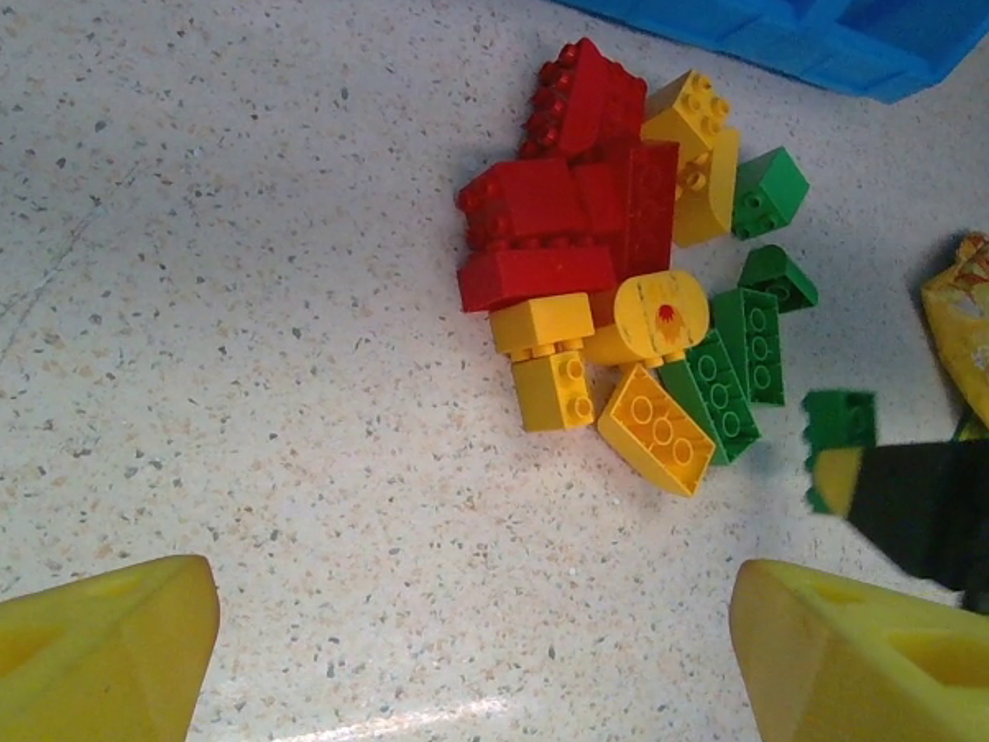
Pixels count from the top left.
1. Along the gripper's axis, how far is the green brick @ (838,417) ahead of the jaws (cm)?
18.9
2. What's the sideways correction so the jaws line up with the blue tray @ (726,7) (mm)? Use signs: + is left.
-127
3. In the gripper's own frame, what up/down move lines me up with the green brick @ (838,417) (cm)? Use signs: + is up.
-8.7
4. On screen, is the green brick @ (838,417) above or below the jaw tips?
above
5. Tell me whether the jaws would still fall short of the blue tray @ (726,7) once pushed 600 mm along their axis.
no
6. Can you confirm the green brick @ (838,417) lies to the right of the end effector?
yes
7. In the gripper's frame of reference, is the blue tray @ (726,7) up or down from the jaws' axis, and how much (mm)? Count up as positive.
86
